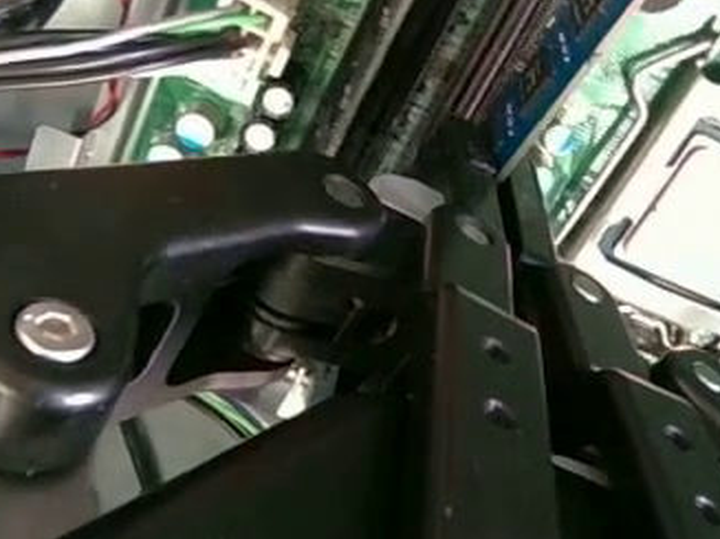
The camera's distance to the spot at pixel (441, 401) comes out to three inches.
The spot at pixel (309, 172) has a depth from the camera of five inches.
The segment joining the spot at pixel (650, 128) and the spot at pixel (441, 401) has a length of four inches.
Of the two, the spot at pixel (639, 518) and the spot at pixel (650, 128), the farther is the spot at pixel (650, 128).
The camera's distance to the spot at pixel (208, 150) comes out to seven inches.
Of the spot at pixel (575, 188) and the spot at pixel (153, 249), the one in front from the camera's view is the spot at pixel (153, 249).
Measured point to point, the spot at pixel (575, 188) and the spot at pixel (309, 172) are three inches apart.
